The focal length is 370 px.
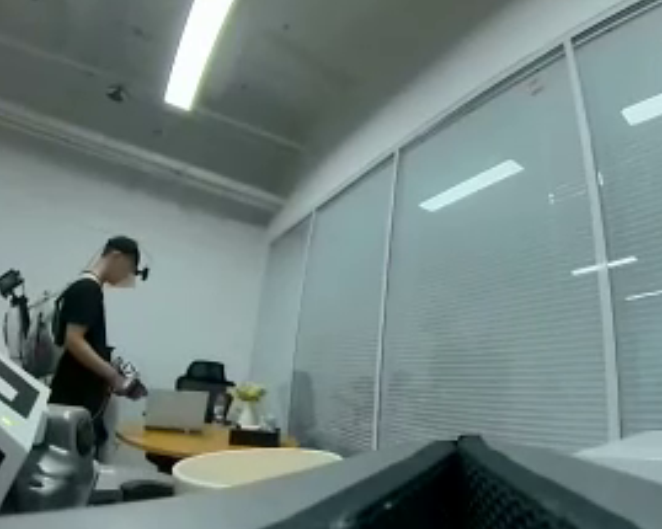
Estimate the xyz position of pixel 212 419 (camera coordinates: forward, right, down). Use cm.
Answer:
(244.3, -80.2, 98.8)

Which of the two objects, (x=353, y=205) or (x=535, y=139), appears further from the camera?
(x=353, y=205)

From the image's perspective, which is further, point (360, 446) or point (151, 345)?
point (151, 345)

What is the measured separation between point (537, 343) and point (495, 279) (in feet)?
0.924

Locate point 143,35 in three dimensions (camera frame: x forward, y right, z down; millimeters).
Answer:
(3015, -1728, -1907)

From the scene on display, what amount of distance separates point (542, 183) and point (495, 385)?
0.684 meters

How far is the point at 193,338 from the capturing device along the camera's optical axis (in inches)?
133.21

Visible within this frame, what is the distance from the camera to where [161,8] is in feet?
9.011

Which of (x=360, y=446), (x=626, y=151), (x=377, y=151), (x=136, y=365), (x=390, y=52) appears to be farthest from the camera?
(x=136, y=365)

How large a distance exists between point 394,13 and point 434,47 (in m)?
0.656

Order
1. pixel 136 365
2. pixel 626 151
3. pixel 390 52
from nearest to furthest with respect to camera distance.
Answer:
pixel 626 151
pixel 390 52
pixel 136 365

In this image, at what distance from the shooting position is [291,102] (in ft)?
11.245

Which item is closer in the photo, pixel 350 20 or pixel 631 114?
pixel 631 114

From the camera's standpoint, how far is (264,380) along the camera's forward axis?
303.3 cm

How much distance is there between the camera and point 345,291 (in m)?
2.108

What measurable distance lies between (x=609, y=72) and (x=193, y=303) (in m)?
3.452

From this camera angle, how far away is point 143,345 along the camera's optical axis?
3.209 metres

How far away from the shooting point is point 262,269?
3.792 meters

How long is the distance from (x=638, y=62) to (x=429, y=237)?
3.431 ft

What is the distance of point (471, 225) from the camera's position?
1.330m

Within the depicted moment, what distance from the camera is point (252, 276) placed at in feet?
12.251

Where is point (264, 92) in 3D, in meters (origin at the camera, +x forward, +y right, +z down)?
(3.386, -0.666, -1.554)

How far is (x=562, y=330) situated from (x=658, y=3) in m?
1.161
